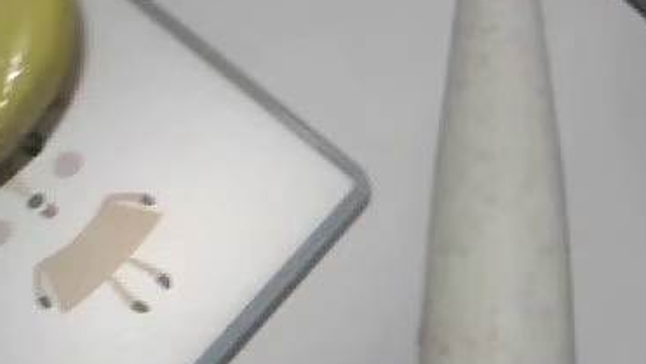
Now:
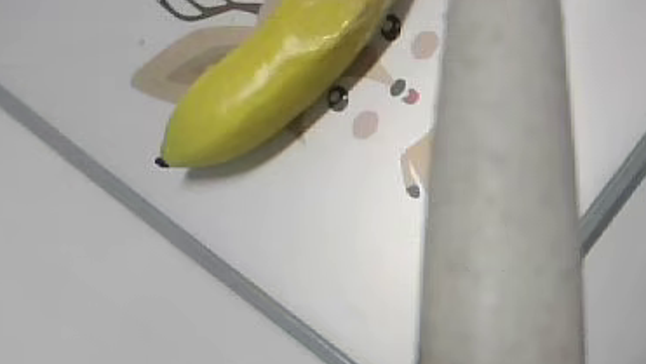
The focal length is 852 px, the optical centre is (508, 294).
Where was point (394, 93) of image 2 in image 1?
[31, 206]
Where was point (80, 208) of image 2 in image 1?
out of view
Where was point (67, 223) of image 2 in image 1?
out of view
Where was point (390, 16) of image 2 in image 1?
[34, 135]
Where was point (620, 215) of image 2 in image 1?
[255, 336]
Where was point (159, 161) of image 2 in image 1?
out of view
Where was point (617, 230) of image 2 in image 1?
[250, 350]
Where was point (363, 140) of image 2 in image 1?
out of view
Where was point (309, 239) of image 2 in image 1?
out of view
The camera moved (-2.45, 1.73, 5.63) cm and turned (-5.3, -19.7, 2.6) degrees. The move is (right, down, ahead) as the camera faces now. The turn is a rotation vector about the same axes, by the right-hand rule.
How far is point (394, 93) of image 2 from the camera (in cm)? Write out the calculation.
Match in image 1: (31, 206)
Lens distortion: small
Without the rotation = (31, 206) rotated by (5.3, 19.7, -2.6) degrees = (357, 153)
Disparity in y = 153 - 93 = 60 px
Pixels from centre = 153 - 294 = -141 px
Depth = (focal length × move down - pixels from centre × move ahead) / disparity = (852 × 1.73 - (-141) × 5.63) / 60 = (1473.96 - (-793.83)) / 60 = 2267.79 / 60 = 37.8 cm
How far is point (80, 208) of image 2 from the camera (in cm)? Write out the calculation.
Match in image 1: out of view, so can't triangulate
Depth by eye ≈ 39.3 cm
